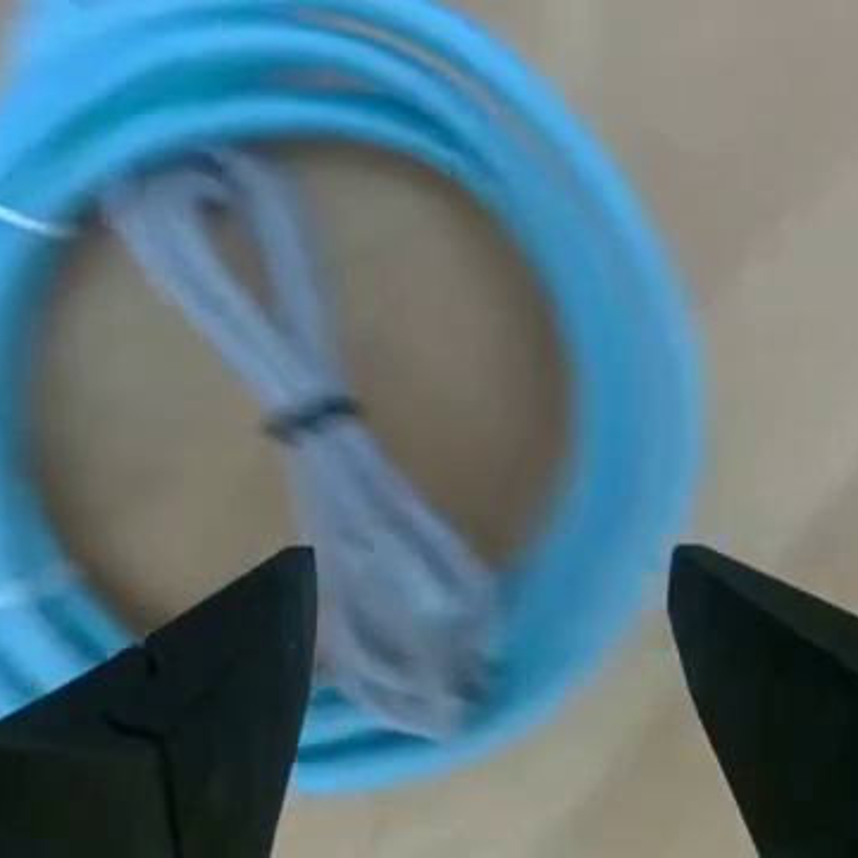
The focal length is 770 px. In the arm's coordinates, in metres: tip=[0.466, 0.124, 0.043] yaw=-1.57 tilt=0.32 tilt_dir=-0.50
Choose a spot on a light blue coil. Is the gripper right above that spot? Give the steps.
Light blue coil: pixel (139, 82)
Going straight down, the gripper lands at: (451, 531)
Error right in the picture ~ -0.050 m
Error up in the picture ~ 0.072 m
Picture right, in the arm's axes = (cos(yaw), sin(yaw)) = (cos(-1.57), sin(-1.57)) = (0.001, -1.000)
Picture up, in the arm's axes = (-sin(yaw), cos(yaw)) = (1.000, 0.001)
Move = error right * picture right + error up * picture up = -0.050 * (0.001, -1.000) + 0.072 * (1.000, 0.001) = (0.072, 0.050) m
New position = tip + move = (0.466, 0.124) + (0.072, 0.050) = (0.538, 0.174) m
Distance to move = sqrt(0.072**2 + 0.050**2) = 0.088 m
Lined up (within 0.02 m)? 0.088 >= 0.02, so no
